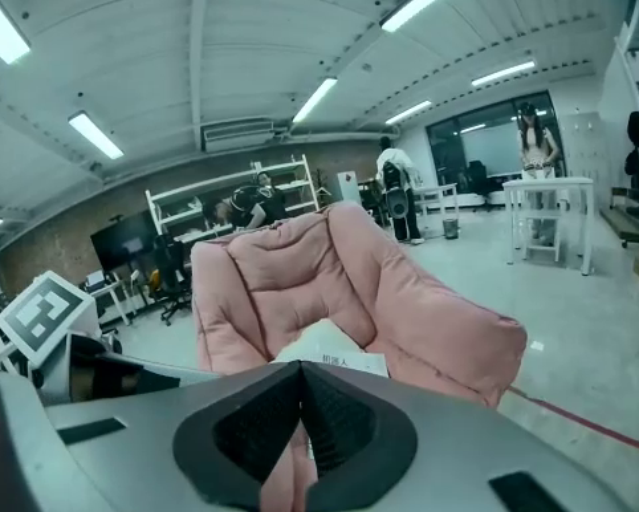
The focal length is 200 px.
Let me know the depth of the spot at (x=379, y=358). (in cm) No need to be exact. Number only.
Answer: 46
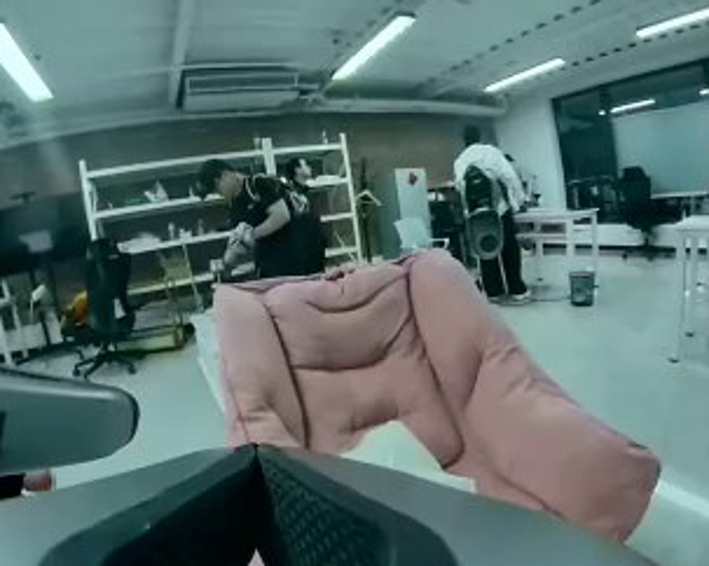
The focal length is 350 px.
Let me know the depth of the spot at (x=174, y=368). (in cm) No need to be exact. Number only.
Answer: 243
